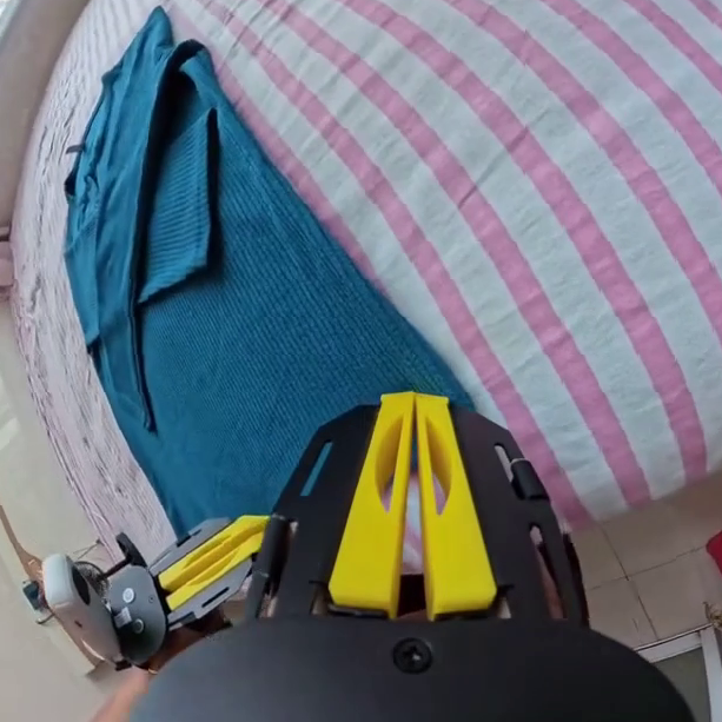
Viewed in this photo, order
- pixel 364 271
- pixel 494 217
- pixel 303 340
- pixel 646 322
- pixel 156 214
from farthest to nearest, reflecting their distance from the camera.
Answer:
pixel 156 214 → pixel 303 340 → pixel 364 271 → pixel 494 217 → pixel 646 322

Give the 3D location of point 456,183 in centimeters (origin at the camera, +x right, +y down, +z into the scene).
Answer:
(4.3, -8.8, 14.6)

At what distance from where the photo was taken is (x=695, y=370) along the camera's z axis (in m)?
0.093

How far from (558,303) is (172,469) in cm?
49.2

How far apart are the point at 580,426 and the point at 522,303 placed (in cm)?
6.4

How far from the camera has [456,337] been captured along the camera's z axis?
161 mm

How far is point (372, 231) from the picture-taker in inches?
7.02

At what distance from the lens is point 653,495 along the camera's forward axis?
12.0cm

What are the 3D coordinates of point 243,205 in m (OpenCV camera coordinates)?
(-0.086, -0.111, 0.219)

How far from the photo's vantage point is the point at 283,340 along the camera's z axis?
22.8 cm

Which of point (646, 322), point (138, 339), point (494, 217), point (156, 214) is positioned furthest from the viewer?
point (138, 339)

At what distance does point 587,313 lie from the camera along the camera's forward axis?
120 mm

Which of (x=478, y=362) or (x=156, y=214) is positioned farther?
(x=156, y=214)

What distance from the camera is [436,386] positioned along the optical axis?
163 millimetres

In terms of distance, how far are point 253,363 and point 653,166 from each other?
0.268 metres

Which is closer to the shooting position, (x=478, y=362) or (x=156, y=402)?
(x=478, y=362)

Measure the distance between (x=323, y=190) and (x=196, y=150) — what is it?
14.2cm

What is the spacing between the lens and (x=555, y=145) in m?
0.115

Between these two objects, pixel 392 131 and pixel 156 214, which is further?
pixel 156 214

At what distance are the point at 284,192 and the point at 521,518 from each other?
21.1cm

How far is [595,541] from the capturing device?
681 mm

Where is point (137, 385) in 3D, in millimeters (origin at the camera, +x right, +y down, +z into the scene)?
(-295, 24, 386)

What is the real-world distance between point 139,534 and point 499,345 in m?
1.057
